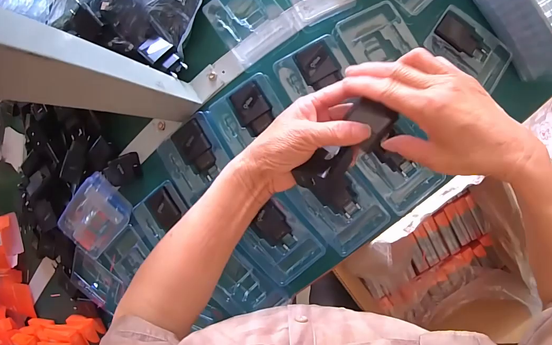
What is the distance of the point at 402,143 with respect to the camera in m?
0.255

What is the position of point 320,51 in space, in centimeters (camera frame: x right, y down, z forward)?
(5.2, -15.6, 39.5)

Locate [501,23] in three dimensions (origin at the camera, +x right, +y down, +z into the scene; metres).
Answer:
(0.312, -0.227, 0.351)

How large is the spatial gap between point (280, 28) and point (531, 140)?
356mm

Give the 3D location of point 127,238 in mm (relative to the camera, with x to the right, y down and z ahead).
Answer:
(-249, 101, 486)

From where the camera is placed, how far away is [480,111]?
19.7cm

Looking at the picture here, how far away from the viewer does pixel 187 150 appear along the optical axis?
440 mm

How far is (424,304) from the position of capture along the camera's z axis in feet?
2.647

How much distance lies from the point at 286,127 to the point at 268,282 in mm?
262

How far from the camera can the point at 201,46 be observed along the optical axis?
0.446 meters

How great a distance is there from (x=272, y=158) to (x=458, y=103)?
161mm

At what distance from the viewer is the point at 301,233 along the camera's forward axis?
1.433ft

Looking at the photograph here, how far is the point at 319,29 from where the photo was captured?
41.8 cm

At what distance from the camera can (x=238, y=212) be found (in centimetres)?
30.6

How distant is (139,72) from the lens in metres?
0.302

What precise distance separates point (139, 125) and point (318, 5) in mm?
349
